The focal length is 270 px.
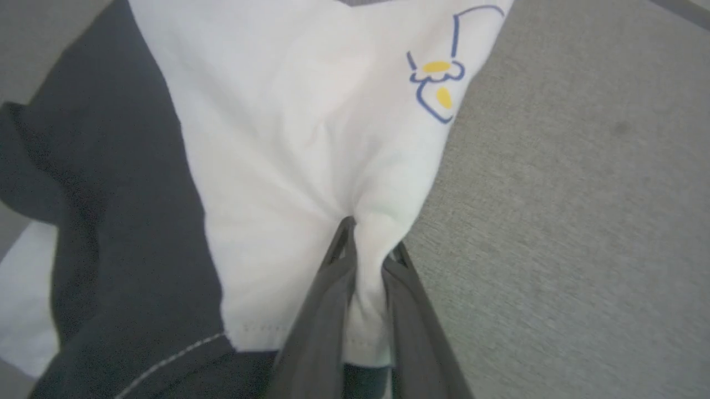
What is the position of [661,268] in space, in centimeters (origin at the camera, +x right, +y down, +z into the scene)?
(16.1, 3.6, 13.5)

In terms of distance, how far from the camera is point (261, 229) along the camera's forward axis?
12.6 centimetres

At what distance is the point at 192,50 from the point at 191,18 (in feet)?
0.071

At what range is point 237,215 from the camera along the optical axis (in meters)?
0.128

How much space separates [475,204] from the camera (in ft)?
0.462

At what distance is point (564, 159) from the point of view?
149 mm

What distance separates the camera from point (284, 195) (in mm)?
129

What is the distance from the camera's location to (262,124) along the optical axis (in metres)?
0.134

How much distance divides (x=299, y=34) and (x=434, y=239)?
0.129 metres

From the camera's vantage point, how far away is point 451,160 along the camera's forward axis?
0.481ft

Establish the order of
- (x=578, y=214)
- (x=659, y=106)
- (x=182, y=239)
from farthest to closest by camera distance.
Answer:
(x=659, y=106) > (x=578, y=214) > (x=182, y=239)

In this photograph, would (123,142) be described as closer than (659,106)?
Yes

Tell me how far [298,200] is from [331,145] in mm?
31

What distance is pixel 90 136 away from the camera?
13.8 cm

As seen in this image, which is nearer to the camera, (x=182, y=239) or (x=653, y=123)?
(x=182, y=239)

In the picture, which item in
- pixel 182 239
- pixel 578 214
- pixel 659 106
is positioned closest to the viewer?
pixel 182 239

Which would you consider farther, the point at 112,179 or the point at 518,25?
the point at 518,25

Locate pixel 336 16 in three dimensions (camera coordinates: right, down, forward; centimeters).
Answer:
(-1.0, -10.1, 15.0)

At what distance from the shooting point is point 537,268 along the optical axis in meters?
0.133

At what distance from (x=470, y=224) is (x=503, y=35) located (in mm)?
126

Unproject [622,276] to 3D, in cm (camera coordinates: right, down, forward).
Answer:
(13.6, 4.0, 13.4)

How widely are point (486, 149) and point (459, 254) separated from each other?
0.198ft

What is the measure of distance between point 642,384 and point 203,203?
0.745 ft
